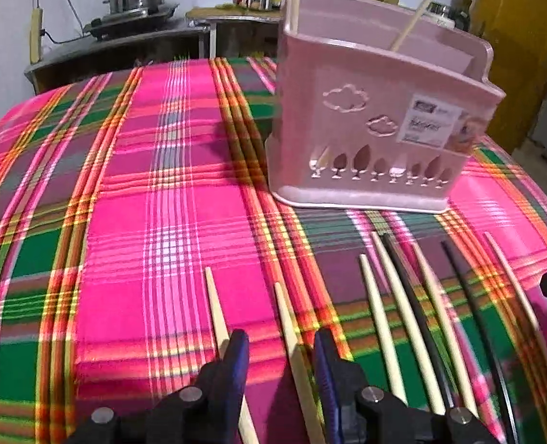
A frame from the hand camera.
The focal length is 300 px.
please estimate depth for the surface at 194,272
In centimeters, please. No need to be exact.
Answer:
15 cm
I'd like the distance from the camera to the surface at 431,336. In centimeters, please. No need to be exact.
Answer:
13 cm
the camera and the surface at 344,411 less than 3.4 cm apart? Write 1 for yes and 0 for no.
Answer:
0
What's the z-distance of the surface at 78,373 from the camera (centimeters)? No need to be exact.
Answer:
10 cm
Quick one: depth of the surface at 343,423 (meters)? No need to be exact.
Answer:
0.06 m
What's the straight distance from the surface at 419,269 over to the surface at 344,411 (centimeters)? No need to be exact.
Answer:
13 cm
